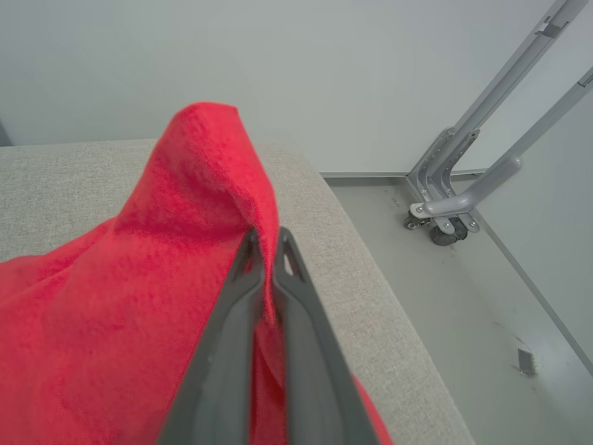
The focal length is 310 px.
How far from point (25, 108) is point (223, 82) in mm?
326

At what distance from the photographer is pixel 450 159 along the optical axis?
35.48 inches

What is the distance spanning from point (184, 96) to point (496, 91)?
2.424 feet

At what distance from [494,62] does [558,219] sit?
0.38 meters

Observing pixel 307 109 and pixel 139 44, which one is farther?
pixel 307 109

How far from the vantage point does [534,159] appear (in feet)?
2.42

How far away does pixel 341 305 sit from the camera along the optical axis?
238mm

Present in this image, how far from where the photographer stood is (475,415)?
1.971 ft

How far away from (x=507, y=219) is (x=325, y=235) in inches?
28.59

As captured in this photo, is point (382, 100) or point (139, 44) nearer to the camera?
point (139, 44)

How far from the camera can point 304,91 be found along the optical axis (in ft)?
1.96

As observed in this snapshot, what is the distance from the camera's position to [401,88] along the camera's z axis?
676 millimetres

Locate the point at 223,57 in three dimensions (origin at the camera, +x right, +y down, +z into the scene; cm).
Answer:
(-12.2, -27.7, 49.0)

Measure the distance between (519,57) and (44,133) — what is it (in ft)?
3.28

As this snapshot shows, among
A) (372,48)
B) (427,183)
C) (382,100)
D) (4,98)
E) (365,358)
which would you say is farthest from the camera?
(427,183)

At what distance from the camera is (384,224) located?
0.84 m

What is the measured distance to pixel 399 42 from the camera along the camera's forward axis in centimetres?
57.9

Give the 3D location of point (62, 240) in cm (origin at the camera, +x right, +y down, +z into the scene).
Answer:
(-16.1, 1.2, 19.2)

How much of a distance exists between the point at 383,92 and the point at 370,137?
0.13 meters

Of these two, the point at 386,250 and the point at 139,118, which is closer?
the point at 139,118

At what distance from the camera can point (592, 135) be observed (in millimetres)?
622

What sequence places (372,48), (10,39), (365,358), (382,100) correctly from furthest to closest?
(382,100), (372,48), (10,39), (365,358)

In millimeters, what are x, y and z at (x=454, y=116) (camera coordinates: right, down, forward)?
(413, -280, 817)
